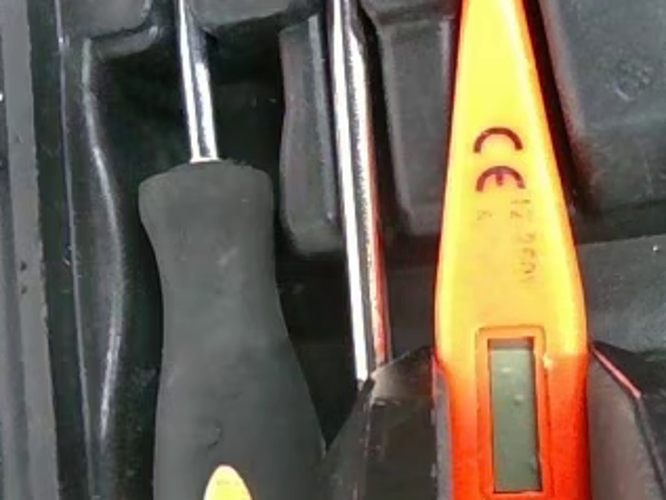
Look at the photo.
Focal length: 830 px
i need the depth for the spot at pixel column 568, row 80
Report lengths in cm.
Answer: Roughly 9.9 cm.
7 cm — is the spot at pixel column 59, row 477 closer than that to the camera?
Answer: No.
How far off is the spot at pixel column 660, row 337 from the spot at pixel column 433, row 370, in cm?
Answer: About 3.3 cm.
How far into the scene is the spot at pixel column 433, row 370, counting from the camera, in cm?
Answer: Somewhere near 9.3 cm.
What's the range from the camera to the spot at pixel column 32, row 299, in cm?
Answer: Close to 11.2 cm.
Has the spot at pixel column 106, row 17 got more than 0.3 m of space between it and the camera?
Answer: No.
